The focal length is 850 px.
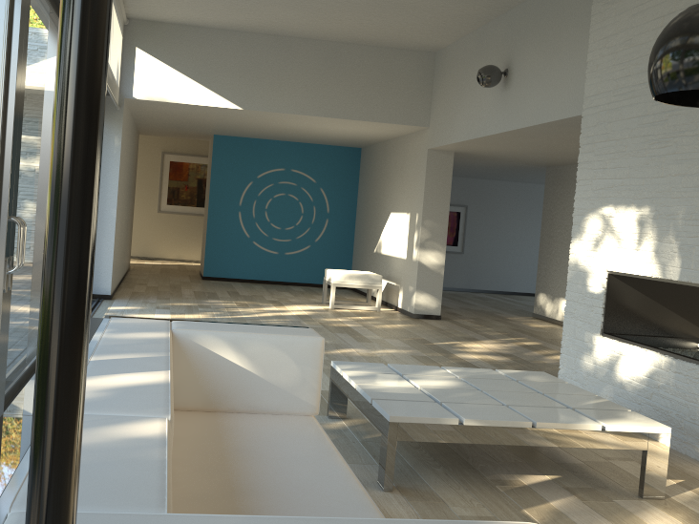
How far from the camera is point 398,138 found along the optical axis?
1099cm

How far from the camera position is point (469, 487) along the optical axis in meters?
3.58

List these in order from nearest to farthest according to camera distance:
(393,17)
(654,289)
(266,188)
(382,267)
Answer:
(654,289)
(393,17)
(382,267)
(266,188)

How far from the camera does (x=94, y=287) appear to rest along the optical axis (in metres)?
9.05

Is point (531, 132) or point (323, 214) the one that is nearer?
point (531, 132)

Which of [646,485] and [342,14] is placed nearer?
[646,485]

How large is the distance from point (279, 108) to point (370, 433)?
5.72 m

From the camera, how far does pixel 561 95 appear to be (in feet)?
21.3

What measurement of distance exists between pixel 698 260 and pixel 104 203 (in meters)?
6.37

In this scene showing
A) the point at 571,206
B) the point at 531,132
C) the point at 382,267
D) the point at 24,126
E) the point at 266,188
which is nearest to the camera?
the point at 24,126

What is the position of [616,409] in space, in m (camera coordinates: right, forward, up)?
(1.21, 3.94, -0.67)

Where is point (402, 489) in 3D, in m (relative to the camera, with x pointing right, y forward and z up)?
(0.21, 3.46, -0.92)

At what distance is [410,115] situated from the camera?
9670 millimetres

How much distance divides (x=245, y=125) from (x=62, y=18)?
10746 mm

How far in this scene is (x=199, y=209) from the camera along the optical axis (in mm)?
16379

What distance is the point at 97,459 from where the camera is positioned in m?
1.34

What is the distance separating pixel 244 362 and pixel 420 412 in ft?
3.00

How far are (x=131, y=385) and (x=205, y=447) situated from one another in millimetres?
621

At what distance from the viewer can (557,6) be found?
21.9 feet

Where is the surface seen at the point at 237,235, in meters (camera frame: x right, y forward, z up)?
(-1.70, 12.76, 0.41)

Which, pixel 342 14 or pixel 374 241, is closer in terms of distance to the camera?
pixel 342 14

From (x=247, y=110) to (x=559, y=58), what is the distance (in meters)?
3.86

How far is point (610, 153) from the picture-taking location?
17.8 ft
